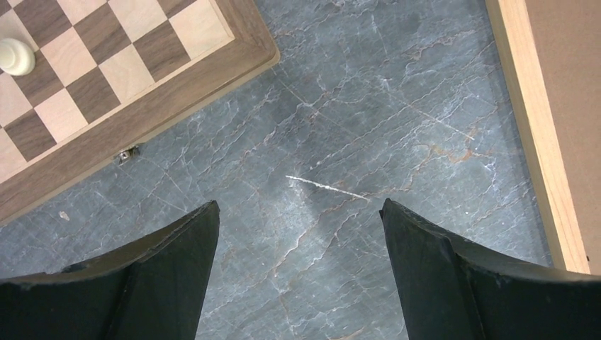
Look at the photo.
Relative to the gripper, the white pawn is on the left.
In this shot, the vertical image direction of the white strip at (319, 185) with respect to the chessboard at (140, 59) is down.
If the white pawn were picked up and set down at the white strip, it would have traveled across the image to the right.
